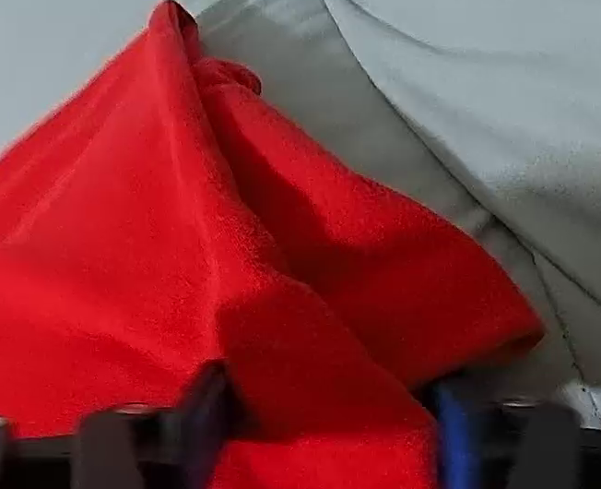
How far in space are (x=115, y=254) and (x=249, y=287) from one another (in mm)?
66

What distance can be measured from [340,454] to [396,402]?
1.4cm

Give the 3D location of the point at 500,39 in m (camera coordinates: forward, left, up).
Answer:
(0.193, -0.060, 0.061)

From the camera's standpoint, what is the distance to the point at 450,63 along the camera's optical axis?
0.210m

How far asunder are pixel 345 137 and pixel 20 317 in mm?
120

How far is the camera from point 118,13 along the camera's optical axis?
0.367 metres

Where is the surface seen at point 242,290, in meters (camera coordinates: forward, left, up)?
(0.126, 0.011, -0.008)

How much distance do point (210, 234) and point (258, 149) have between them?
0.107ft

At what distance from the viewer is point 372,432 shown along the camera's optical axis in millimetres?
118

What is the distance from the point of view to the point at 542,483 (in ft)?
0.238

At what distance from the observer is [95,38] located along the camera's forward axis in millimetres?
367

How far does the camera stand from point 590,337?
15.6cm

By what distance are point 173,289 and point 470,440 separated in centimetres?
9.0

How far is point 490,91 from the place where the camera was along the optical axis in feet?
0.635

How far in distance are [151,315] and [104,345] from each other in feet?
0.061

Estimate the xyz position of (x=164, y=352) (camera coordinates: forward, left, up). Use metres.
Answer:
(0.157, 0.032, -0.025)

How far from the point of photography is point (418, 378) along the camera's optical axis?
134 millimetres

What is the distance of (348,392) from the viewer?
12.0 cm
